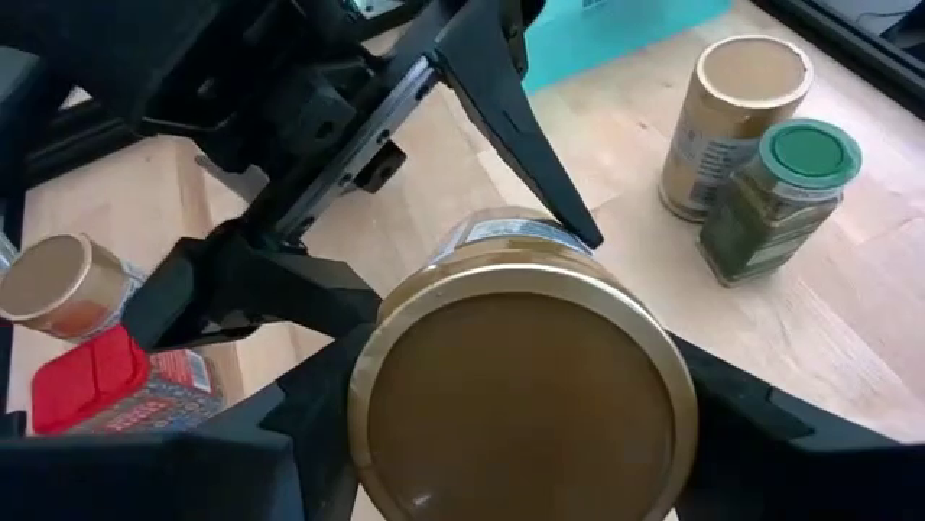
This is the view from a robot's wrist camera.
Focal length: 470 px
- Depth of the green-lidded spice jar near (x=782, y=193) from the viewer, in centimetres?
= 23.0
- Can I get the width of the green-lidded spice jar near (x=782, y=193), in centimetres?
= 5.3
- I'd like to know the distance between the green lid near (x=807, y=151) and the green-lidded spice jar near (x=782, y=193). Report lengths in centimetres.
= 2.3
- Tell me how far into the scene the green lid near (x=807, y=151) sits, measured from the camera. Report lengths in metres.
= 0.228
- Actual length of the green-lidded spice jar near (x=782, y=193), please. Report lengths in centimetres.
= 11.2
